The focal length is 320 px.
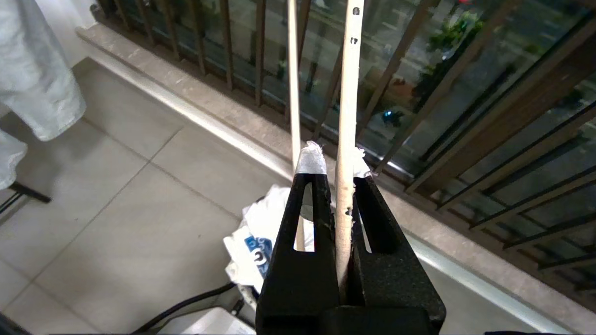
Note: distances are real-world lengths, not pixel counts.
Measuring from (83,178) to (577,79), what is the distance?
163.4 centimetres

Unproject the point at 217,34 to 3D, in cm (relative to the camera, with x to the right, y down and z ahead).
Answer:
(-25.8, -43.0, 103.4)

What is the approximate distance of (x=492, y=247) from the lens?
1.07 metres

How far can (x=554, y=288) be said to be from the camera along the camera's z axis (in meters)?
1.04

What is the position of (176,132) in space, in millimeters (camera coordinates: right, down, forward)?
(-553, -161, 1469)

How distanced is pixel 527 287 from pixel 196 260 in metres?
1.18

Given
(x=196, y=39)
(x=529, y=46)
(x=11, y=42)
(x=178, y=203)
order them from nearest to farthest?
(x=529, y=46) < (x=11, y=42) < (x=196, y=39) < (x=178, y=203)

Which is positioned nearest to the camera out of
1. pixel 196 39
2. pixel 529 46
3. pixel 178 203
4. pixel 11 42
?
pixel 529 46

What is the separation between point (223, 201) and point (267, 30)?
2.435 ft

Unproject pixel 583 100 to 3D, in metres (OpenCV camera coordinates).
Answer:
(0.558, -0.130, 0.613)

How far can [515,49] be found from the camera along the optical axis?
599 millimetres

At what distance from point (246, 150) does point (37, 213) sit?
34.10 inches

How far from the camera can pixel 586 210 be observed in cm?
79.8

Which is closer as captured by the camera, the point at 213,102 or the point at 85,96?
the point at 213,102

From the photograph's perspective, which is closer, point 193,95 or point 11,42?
point 11,42

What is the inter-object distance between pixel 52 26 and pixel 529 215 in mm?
1841

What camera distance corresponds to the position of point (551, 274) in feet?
3.39

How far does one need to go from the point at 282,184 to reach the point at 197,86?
0.54 metres

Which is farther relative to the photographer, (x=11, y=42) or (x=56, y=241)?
(x=56, y=241)

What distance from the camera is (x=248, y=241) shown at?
3.026 feet

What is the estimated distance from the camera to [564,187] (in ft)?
2.50

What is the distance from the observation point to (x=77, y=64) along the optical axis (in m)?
1.50

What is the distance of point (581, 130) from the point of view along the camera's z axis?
0.65 metres
